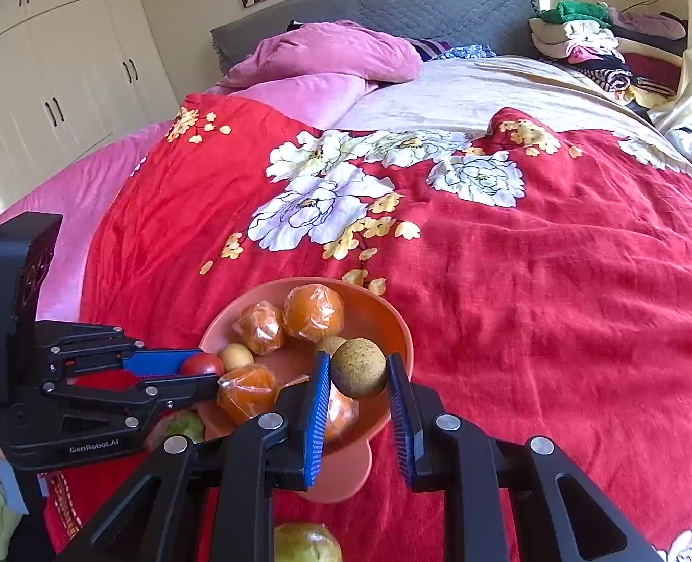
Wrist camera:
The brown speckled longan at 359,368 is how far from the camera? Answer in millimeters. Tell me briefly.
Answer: The brown speckled longan at 359,368 is at a depth of 112 mm.
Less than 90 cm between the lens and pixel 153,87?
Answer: No
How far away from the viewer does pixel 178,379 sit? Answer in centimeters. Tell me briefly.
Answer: Looking through the camera, pixel 178,379 is about 15.7 cm away.
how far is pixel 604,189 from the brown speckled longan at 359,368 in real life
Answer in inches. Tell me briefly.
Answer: Taking depth into account, the brown speckled longan at 359,368 and pixel 604,189 are 12.9 in apart.
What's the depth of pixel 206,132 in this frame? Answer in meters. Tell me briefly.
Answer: Relative to the camera, pixel 206,132 sits at a depth of 0.392 m.
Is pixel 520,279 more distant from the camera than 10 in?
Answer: No
